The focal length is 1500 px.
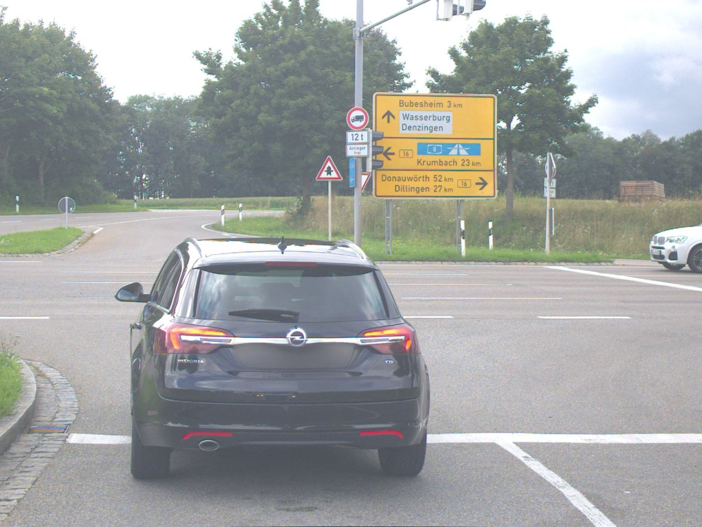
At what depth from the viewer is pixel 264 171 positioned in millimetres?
70821

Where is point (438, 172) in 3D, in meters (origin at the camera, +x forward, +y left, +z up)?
(40.44, -2.37, 2.42)

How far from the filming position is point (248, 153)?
70.8 meters

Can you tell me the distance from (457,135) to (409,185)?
1.89 m

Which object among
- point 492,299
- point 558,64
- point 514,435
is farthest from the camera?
point 558,64

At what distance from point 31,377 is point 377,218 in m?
50.4

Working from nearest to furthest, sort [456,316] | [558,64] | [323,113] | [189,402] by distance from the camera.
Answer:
[189,402]
[456,316]
[558,64]
[323,113]

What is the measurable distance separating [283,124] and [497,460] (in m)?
58.4

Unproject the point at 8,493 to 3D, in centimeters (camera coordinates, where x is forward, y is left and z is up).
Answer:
(868, 198, -132)

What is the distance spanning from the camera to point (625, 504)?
872 centimetres

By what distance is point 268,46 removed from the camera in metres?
71.5

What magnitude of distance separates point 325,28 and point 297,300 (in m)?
63.3

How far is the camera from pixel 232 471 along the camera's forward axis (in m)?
9.30

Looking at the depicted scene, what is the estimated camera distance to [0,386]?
12166mm

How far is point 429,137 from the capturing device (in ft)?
133

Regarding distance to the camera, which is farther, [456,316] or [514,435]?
[456,316]

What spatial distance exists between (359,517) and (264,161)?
61.4 meters

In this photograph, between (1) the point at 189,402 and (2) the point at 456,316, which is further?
(2) the point at 456,316

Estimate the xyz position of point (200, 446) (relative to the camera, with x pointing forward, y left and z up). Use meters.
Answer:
(8.42, 0.84, -1.02)

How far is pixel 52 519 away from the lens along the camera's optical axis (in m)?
7.94

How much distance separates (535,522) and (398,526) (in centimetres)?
74

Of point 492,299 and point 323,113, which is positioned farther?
point 323,113

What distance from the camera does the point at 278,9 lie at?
71.2m
